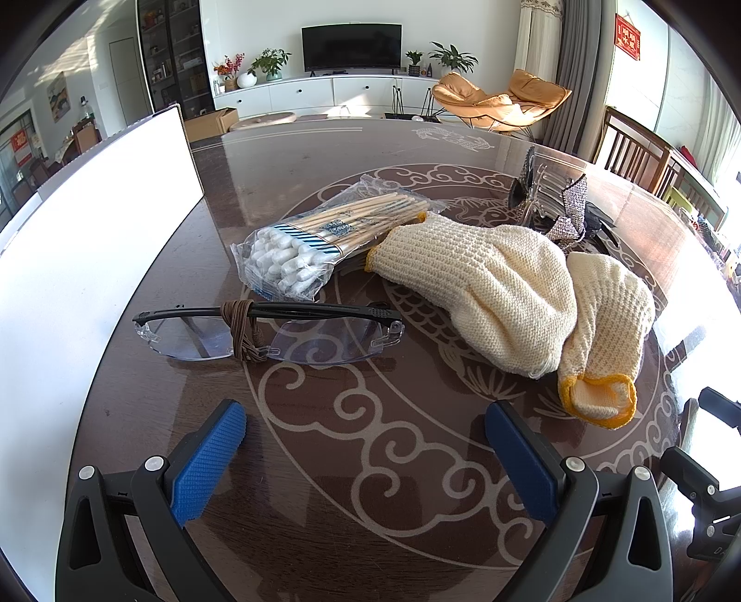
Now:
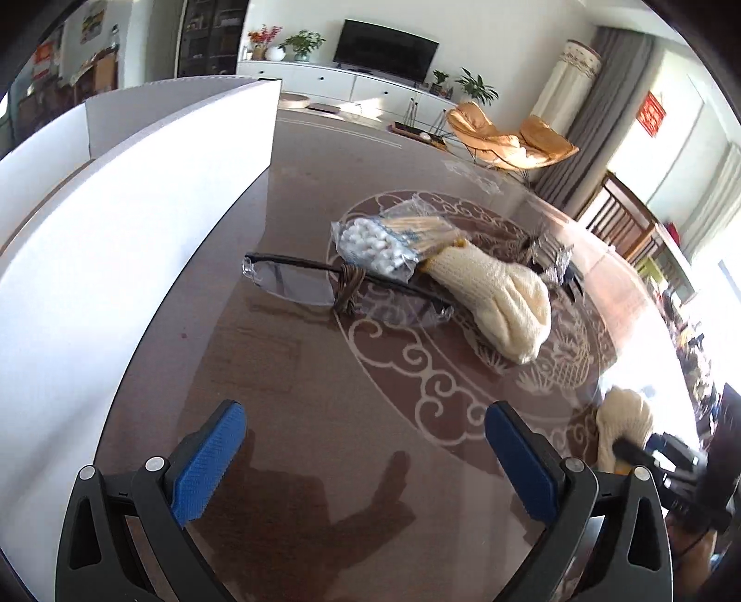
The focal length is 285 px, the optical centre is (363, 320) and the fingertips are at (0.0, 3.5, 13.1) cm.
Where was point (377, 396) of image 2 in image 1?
[294, 477]
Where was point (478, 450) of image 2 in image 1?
[462, 536]
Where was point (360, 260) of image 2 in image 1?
[264, 284]
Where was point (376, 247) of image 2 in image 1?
[277, 261]
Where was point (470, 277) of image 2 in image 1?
[427, 262]
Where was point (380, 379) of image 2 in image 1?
[299, 451]
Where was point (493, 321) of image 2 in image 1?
[471, 325]
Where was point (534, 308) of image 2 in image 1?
[544, 288]
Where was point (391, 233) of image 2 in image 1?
[299, 234]
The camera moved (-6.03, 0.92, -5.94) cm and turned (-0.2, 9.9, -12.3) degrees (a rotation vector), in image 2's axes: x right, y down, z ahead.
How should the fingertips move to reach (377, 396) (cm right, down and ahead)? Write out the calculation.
Match in image 1: (294, 477)
Lens distortion: large, but it mostly cancels out here
Without the rotation = (294, 477) rotated by (0.2, -9.9, 12.3) degrees = (205, 462)
Shift in x = 205 - 377 = -172 px
Pixels from centre = 205 - 363 = -158 px
Depth = (focal length * move right - pixels from centre * move ahead) / shift = (285 * (-6.03) - (-158) * (-5.94)) / (-172) = (-1718.55 - 938.52) / (-172) = -2657.07 / (-172) = 15.4 cm
Right of the camera = (x - centre x) * depth / focal length = (377 - 363) * 15.4 / 285 = 0.8 cm
Down from the camera = (y - centre y) * depth / focal length = (396 - 320) * 15.4 / 285 = 4.1 cm
From the fingertips = (right, down, depth) - fingertips = (0.8, 4.1, 15.4) - (0.0, 3.5, 13.1) = (0.8, 0.6, 2.3) cm
Between the fingers? no
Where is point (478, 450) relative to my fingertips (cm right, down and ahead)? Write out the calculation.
Match in image 1: (462, 536)
Lens distortion: large, but it mostly cancels out here
Without the rotation = (462, 536) rotated by (0.2, -9.9, 12.3) degrees = (364, 539)
Shift in x = 364 - 478 = -114 px
Pixels from centre = 364 - 363 = 1 px
Depth = (focal length * move right - pixels from centre * move ahead) / shift = (285 * (-6.03) - 1 * (-5.94)) / (-114) = (-1718.55 - (-5.94)) / (-114) = -1712.61 / (-114) = 15.0 cm
Right of the camera: about 7.0 cm
Down from the camera: about 7.9 cm
From the fingertips = (right, down, depth) - fingertips = (7.0, 7.9, 15.0) - (0.0, 3.5, 13.1) = (7.0, 4.4, 1.9) cm
Between the fingers? no
